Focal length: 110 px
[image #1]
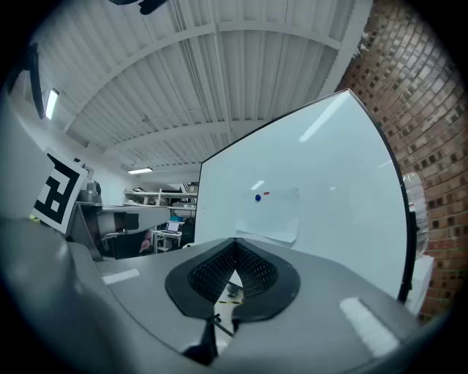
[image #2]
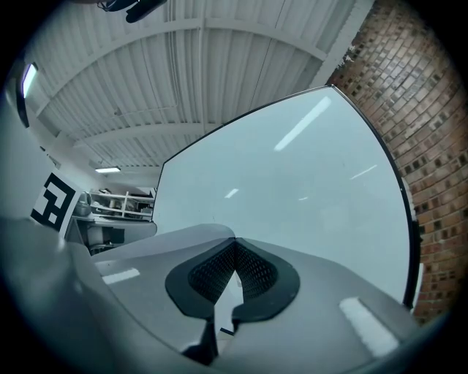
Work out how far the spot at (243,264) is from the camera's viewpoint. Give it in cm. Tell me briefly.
9.0 cm.
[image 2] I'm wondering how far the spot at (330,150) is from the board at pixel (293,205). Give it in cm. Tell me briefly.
approx 18.8 cm
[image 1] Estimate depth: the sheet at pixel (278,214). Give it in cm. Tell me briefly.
Approximately 41.9 cm.
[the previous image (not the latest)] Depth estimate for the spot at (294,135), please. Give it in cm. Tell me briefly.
About 43.7 cm.
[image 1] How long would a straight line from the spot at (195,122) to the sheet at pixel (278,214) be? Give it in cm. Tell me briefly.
About 224.3 cm, straight-line.
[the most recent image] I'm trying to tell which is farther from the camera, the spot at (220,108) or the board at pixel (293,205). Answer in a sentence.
The spot at (220,108) lies farther out.
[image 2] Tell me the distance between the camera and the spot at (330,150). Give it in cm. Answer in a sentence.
I'd estimate 24.1 cm.
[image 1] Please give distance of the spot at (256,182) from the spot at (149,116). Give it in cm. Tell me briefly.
~246.2 cm
